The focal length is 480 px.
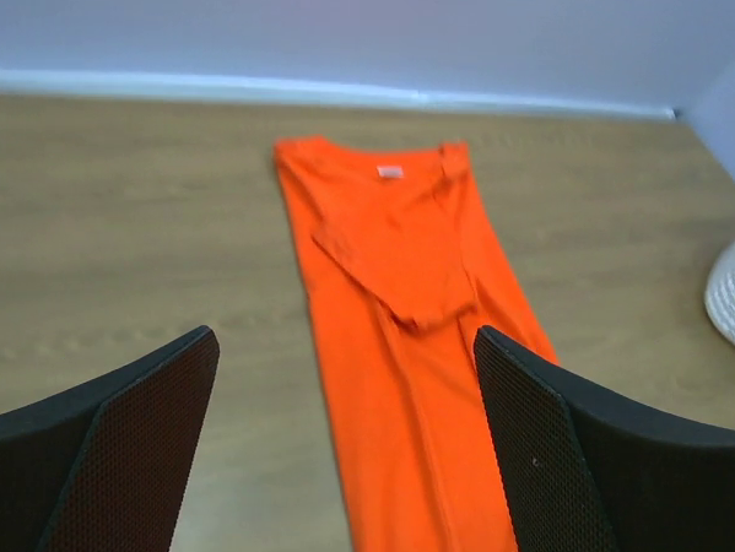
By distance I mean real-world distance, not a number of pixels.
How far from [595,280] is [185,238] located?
47.7 cm

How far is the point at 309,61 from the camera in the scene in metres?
0.633

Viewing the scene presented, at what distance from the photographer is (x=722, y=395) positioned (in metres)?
0.539

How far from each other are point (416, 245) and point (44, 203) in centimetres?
37.5

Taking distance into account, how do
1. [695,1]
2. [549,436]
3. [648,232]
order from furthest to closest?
1. [695,1]
2. [648,232]
3. [549,436]

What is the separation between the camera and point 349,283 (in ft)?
1.596

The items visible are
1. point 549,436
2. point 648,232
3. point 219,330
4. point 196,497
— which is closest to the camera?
point 549,436

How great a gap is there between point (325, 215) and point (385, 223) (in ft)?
0.231

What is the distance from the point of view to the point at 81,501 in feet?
0.258

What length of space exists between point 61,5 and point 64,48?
4.9 cm

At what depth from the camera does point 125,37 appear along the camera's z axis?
0.543 m

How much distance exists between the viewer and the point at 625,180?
724mm

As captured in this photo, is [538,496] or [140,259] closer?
[538,496]

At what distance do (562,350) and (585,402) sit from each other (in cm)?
46.8

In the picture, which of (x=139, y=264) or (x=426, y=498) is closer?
(x=426, y=498)

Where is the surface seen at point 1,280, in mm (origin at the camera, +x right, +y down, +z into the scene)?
(-313, 4, 403)

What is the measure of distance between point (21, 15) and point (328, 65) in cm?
34.4

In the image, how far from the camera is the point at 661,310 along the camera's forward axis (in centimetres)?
58.9

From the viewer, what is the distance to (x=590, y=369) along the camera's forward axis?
512 mm

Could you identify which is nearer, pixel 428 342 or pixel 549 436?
pixel 549 436

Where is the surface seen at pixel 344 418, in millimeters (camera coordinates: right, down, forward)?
(-20, 123, 411)

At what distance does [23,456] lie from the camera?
6.6 centimetres

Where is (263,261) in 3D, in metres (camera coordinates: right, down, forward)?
(-0.105, -0.014, 0.481)
